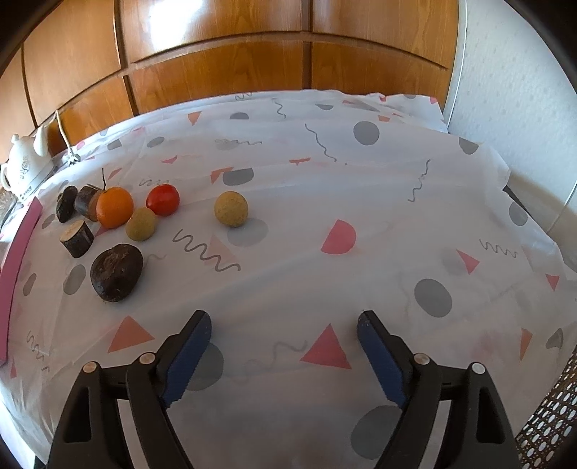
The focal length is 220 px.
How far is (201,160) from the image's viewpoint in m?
0.235

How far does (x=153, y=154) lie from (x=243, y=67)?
259mm

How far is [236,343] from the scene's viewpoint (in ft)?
0.352

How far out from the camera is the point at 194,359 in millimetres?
83

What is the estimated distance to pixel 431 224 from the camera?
162 millimetres

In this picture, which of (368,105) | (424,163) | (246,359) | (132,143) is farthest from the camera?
(368,105)

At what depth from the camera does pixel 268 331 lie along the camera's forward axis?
0.367ft

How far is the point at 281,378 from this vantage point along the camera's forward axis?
0.096 meters

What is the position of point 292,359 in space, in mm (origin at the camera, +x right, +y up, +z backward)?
(5, -54, -102)

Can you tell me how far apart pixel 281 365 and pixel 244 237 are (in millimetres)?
91

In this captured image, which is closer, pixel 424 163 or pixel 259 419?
pixel 259 419

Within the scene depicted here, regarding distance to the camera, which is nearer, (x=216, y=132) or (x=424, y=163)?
(x=424, y=163)

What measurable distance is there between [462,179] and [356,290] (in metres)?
0.215

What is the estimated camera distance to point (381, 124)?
0.681ft

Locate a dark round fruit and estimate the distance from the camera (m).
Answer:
(115, 271), 0.112 m

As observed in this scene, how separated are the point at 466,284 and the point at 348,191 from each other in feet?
0.422

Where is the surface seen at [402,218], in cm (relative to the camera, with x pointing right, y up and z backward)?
(10.0, 2.8, -16.6)

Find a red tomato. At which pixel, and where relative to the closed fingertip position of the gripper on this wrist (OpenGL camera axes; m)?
[163,200], offset (-0.102, 0.080, -0.035)

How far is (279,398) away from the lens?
0.089m
